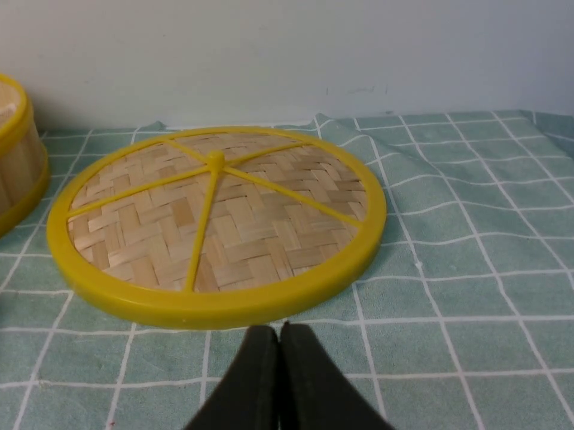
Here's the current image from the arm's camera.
Report the depth value at the point at (235, 348). Measure in m. Tell me briefly. Answer: Estimated at 0.316 m.
Is the point at (274, 211) or is the point at (423, 374) the farther one from the camera? Tell me briefly. Answer: The point at (274, 211) is the farther one.
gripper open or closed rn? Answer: looks closed
With the point at (215, 365) as zero, what's the depth of the lid at (217, 227)? Measure in m. Tell me briefly. Answer: About 0.064 m further away.
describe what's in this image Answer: A round woven lid with a yellow rim and spokes lies on a green checked cloth, with part of a matching woven container at the left edge and dark gripper fingers at the bottom.
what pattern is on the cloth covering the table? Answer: white grid lines
If I'm looking through this camera, how far away is the point at (362, 273)? Measure in m. Tell me briefly. Answer: Its depth is about 0.367 m.
